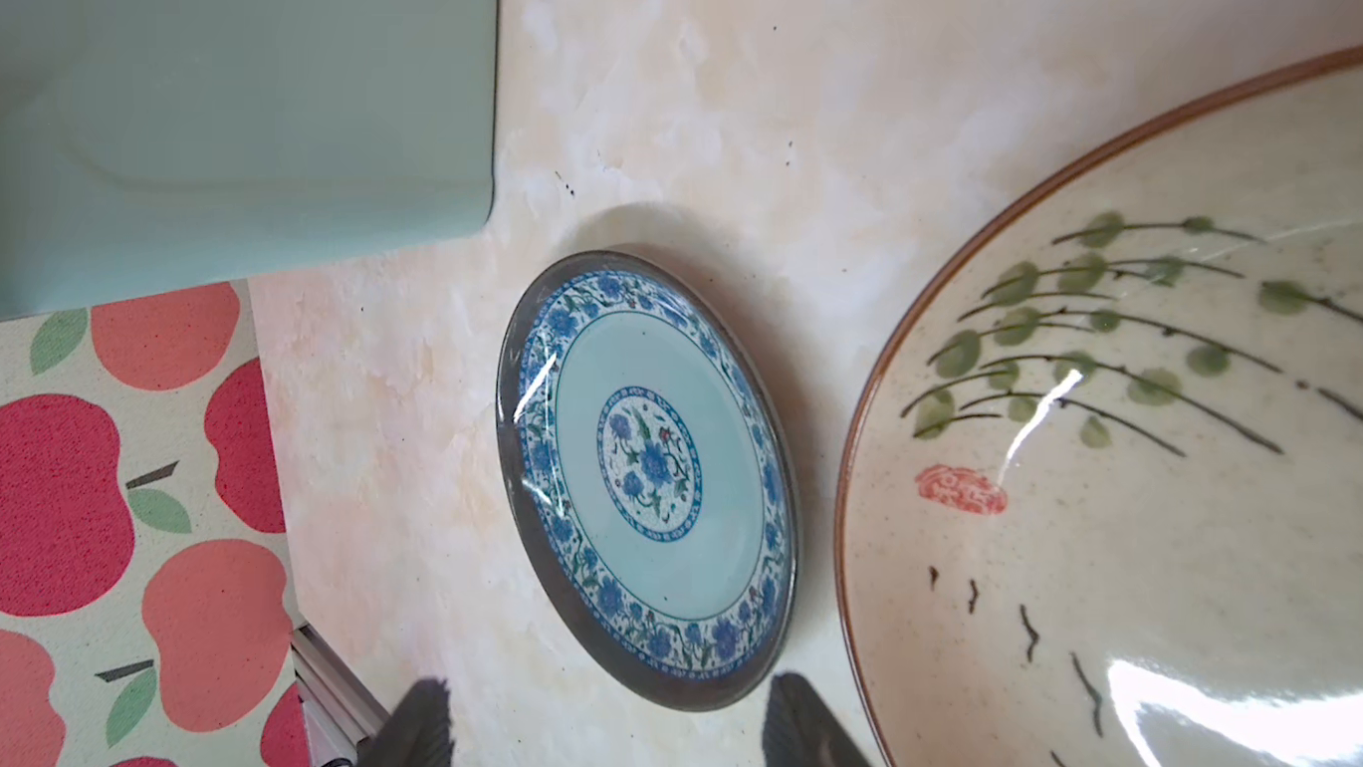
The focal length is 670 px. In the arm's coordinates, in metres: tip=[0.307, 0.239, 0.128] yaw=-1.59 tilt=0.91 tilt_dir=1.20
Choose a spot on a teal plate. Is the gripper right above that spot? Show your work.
Teal plate: at (656, 475)
Spot straight below the gripper: (899, 517)
Gap right in the image ≈ -0.097 m
Gap up in the image ≈ -0.026 m, ignoring height (the point only appears above the landing spot because of the viewpoint)
Image right, in the arm's axes = (cos(yaw), sin(yaw)) = (cos(-1.59), sin(-1.59)) = (-0.019, -1.000)
Image up, in the arm's axes = (-sin(yaw), cos(yaw)) = (1.000, -0.019)
Move = gap right * image right + gap up * image up = -0.097 * (-0.019, -1.000) + (-0.026) * (1.000, -0.019) = (-0.024, 0.097) m
Goal = tip + move = (0.307, 0.239) + (-0.024, 0.097) = (0.283, 0.336) m
Length of the move = sqrt((-0.024)^2 + 0.097^2) = 0.100 m
Lined up (within 0.02 m)? 0.100 >= 0.02, so no
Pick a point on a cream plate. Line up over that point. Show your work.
Cream plate: at (1189, 535)
Spot straight below the gripper: (899, 517)
Gap right in the image ≈ 0.046 m
Gap up in the image ≈ 0.006 m, ignoring height (the point only appears below the landing spot because of the viewpoint)
Image right, in the arm's axes = (cos(yaw), sin(yaw)) = (cos(-1.59), sin(-1.59)) = (-0.019, -1.000)
Image up, in the arm's axes = (-sin(yaw), cos(yaw)) = (1.000, -0.019)
Move = gap right * image right + gap up * image up = 0.046 * (-0.019, -1.000) + 0.006 * (1.000, -0.019) = (0.005, -0.046) m
Goal = tip + move = (0.307, 0.239) + (0.005, -0.046) = (0.312, 0.193) m
Length of the move = sqrt(0.005^2 + (-0.046)^2) = 0.046 m
Lined up before the move (within 0.02 m)? 0.046 >= 0.02, so no
